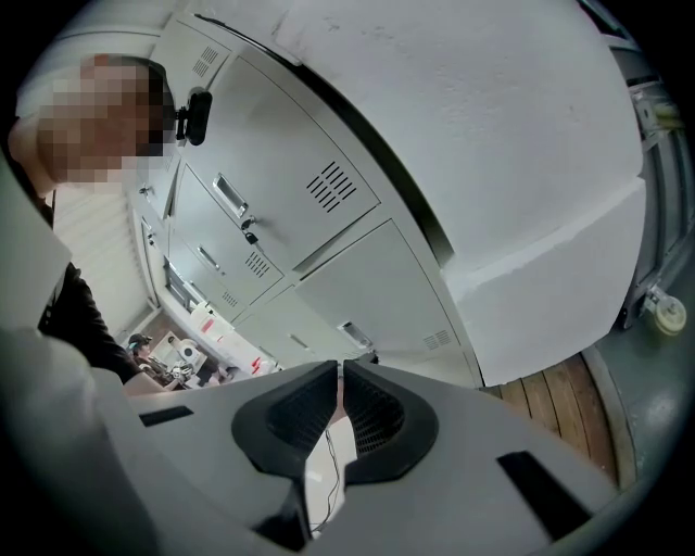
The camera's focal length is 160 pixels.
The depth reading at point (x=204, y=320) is 131.4 centimeters.
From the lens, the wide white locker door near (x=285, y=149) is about 22.7 centimeters away.
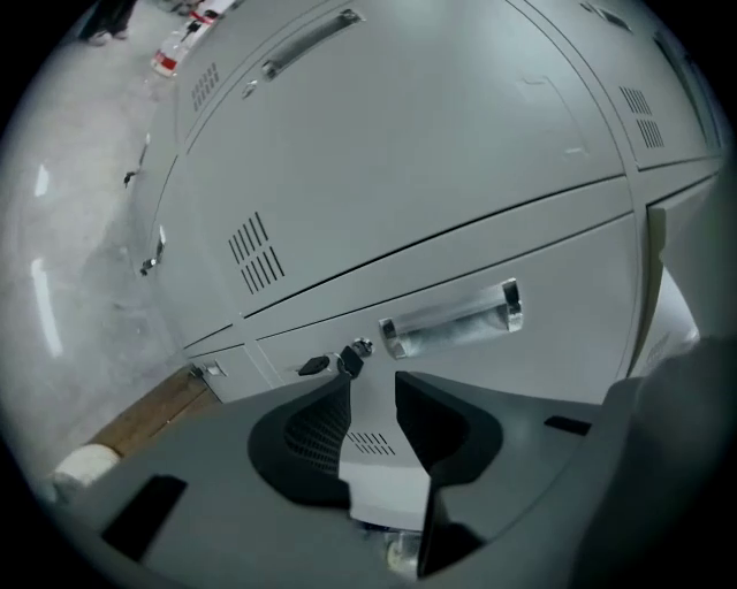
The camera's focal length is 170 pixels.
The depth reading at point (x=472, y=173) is 8.3 centimeters.
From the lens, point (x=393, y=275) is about 12.2 centimeters away.
